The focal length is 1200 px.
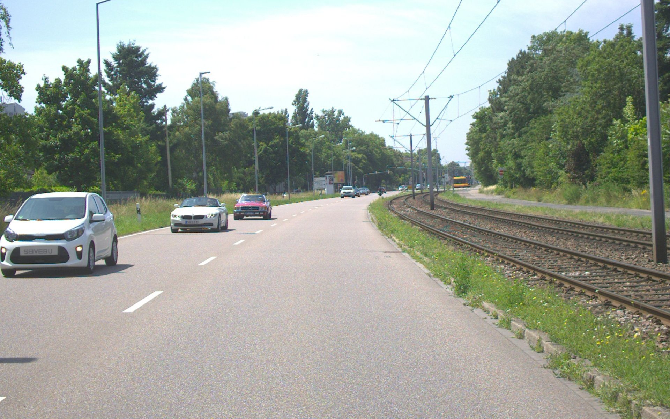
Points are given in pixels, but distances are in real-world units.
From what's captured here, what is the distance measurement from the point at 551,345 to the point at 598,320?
1434mm

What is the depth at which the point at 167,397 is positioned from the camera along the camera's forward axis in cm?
844

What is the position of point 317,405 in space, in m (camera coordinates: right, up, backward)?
(-0.10, -1.36, -8.16)

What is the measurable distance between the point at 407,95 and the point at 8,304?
6371 centimetres

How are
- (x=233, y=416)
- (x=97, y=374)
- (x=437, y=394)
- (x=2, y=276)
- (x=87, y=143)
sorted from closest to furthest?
(x=233, y=416) → (x=437, y=394) → (x=97, y=374) → (x=2, y=276) → (x=87, y=143)

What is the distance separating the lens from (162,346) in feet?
36.6

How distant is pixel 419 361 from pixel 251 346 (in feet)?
5.75

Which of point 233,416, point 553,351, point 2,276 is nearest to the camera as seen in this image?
point 233,416

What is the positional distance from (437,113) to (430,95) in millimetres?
1291

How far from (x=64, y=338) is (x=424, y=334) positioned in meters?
3.61

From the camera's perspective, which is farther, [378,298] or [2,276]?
[2,276]

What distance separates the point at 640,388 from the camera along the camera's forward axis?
811 cm

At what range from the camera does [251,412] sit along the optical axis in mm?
7921

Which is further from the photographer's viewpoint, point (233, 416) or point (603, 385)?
point (603, 385)

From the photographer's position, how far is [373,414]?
786 cm

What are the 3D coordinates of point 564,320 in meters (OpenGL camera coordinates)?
(2.35, -1.16, -12.16)

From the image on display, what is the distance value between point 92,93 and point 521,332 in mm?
65816

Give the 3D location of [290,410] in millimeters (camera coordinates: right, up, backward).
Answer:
(-280, -1361, -7969)

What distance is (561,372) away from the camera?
9.39 m

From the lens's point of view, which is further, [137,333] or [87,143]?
[87,143]

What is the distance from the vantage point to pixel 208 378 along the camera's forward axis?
9321 mm

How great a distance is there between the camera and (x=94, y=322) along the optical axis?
43.3 ft

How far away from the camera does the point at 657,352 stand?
9.68 m
